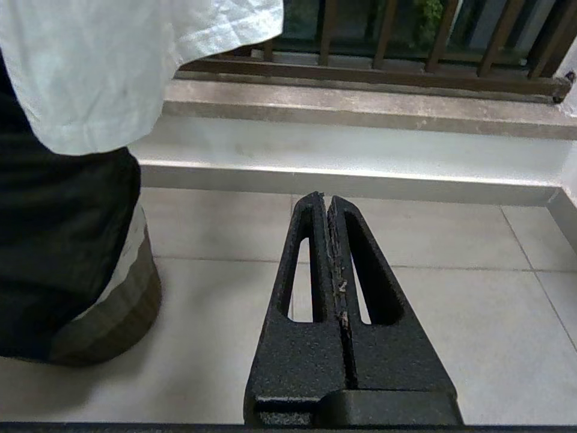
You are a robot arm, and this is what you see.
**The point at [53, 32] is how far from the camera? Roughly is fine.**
Approximately 201 millimeters.

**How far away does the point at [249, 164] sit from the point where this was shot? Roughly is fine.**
I'd say 1024 millimeters.

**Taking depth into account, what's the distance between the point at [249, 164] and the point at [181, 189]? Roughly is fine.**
Estimated: 207 millimeters.

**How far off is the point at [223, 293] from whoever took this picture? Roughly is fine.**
853 millimeters.

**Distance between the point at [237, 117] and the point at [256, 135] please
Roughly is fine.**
Looks like 85 millimeters.

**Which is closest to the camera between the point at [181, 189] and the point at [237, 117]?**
Pretty sure it's the point at [237, 117].

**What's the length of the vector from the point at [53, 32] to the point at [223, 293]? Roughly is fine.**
That's roughly 704 millimeters.

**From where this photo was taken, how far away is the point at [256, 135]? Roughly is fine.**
It's about 967 millimeters away.

